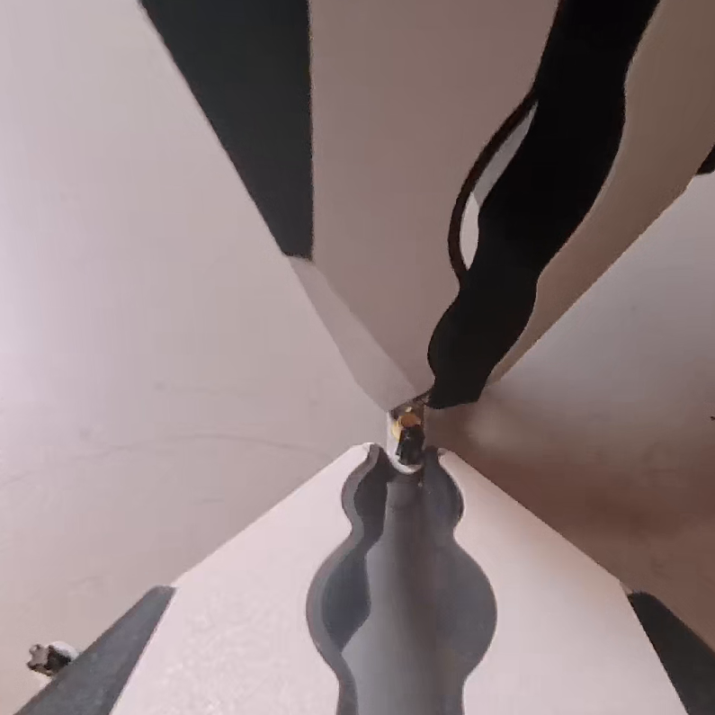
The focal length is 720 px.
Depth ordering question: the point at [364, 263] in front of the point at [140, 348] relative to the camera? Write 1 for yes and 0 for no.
1

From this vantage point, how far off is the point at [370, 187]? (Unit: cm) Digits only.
8.7

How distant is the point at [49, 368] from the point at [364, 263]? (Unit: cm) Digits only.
9.6

